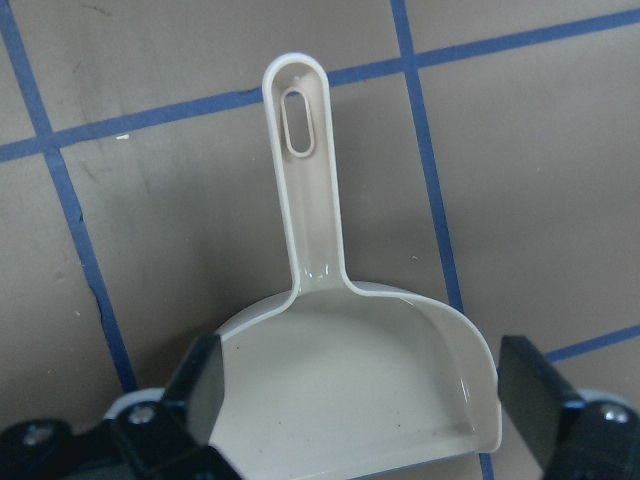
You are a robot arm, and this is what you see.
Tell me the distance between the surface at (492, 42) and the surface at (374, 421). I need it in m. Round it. 0.28 m
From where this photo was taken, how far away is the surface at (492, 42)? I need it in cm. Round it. 33 cm
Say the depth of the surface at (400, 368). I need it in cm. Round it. 33 cm
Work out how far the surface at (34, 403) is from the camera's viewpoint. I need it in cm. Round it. 30 cm
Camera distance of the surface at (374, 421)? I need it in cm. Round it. 33 cm
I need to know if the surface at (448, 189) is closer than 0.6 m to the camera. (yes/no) yes
